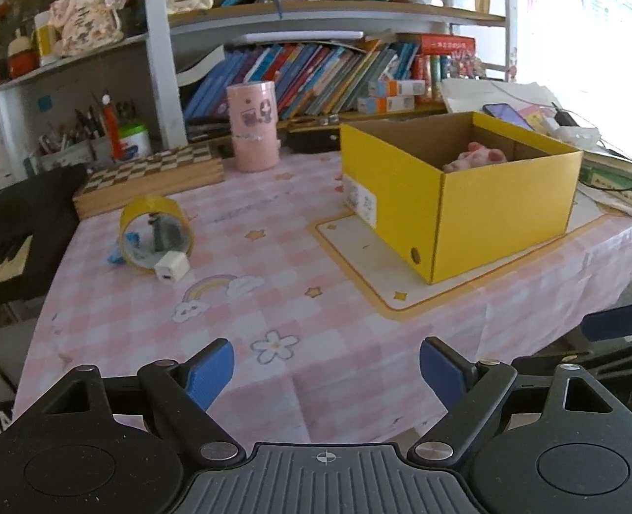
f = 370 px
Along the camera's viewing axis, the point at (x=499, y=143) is 485 millimeters out.
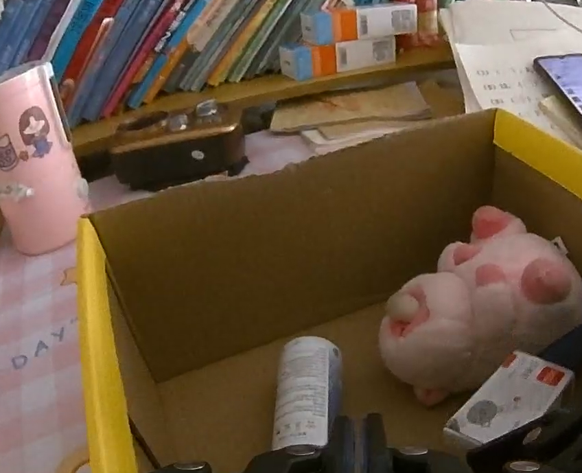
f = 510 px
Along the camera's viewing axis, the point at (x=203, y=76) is 641 millimeters out.
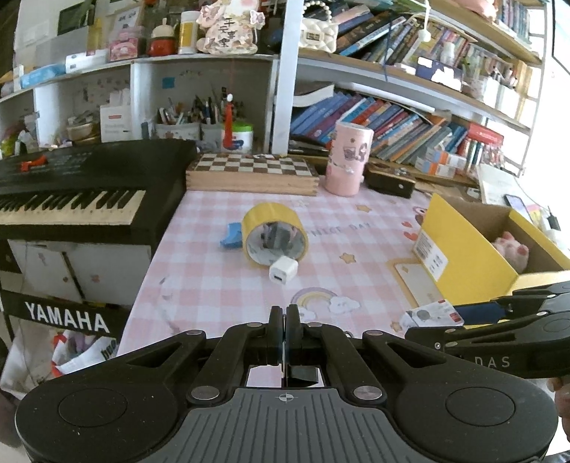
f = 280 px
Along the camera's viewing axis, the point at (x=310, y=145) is 747 millimeters out.
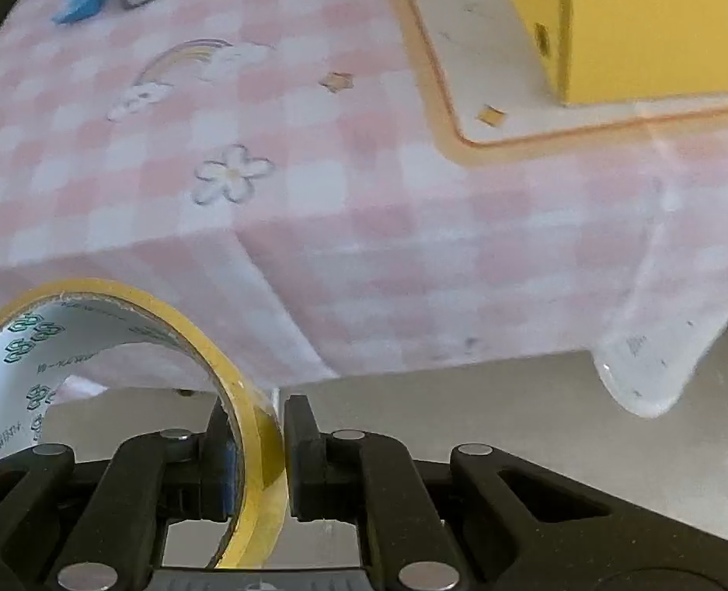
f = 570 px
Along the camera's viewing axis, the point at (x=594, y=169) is 241 millimeters out.
